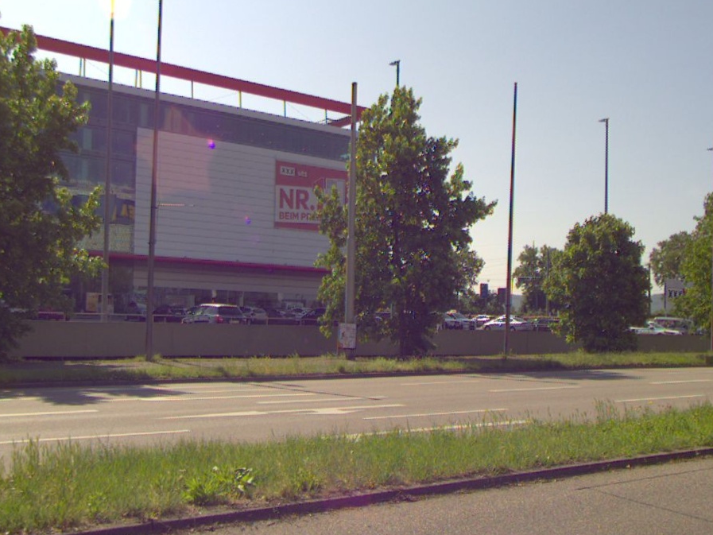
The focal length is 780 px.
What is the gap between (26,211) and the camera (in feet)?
73.8

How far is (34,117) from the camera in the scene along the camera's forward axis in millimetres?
24129

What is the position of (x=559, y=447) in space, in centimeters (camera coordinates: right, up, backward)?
(190, -164, -751)

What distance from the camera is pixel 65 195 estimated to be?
24.3 meters

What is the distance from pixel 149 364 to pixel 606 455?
1403 centimetres

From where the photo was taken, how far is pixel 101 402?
12.5 meters

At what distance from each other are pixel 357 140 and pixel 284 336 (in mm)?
8913

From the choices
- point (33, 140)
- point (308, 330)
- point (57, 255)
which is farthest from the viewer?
point (308, 330)

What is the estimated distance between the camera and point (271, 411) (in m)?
11.7

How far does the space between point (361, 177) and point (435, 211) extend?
350cm

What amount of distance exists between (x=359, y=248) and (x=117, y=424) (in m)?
22.5

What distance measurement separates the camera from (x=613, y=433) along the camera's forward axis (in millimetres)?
8334

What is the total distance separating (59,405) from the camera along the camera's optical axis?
1210 centimetres

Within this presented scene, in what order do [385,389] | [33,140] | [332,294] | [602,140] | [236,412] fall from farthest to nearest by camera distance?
[602,140] → [332,294] → [33,140] → [385,389] → [236,412]

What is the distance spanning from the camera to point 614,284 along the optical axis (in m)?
38.8

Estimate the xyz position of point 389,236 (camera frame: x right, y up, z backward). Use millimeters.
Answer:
(1387, 1280, -34858)

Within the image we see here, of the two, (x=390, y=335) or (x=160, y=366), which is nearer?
(x=160, y=366)

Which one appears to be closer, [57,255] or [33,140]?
[33,140]

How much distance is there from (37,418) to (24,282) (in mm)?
13483

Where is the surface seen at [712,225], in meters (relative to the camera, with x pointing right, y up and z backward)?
(20.32, 2.27, -47.16)

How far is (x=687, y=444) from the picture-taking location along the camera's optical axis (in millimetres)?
8407

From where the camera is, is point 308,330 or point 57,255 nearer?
point 57,255

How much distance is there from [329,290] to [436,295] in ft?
19.7
